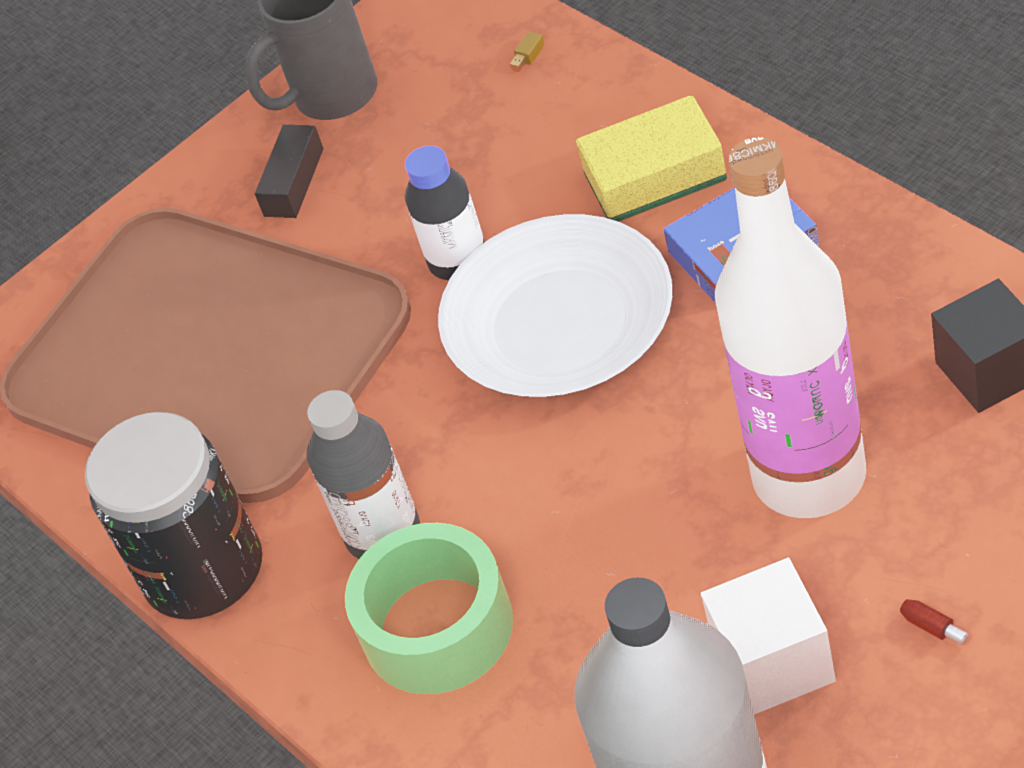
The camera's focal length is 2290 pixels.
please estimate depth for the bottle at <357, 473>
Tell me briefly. 1.47 m from the camera.
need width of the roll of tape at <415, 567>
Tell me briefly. Roughly 0.10 m.
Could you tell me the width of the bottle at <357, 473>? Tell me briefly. About 0.05 m across.
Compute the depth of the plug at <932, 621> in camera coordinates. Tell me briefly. Roughly 1.41 m from the viewpoint.
